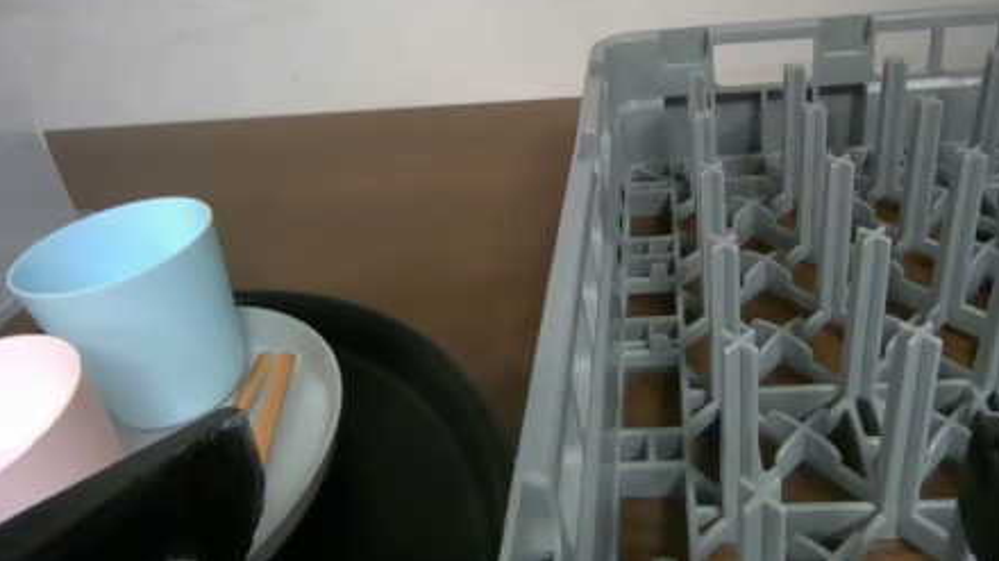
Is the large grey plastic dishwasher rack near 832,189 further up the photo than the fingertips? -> Yep.
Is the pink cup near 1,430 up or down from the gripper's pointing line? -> Down.
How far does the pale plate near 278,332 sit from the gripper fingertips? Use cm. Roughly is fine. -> 30 cm.
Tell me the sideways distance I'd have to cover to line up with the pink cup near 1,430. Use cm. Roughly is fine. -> Left 21 cm.
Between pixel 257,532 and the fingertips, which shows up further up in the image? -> The fingertips.
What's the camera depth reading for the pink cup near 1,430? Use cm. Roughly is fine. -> 25 cm.
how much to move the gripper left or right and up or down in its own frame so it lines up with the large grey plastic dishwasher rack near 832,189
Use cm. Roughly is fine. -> Right 9 cm, down 6 cm.
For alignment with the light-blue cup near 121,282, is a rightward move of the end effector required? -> Nope.
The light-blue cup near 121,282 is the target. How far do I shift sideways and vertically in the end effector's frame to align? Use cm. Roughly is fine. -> Left 19 cm, down 8 cm.
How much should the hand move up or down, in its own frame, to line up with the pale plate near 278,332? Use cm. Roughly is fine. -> Down 14 cm.
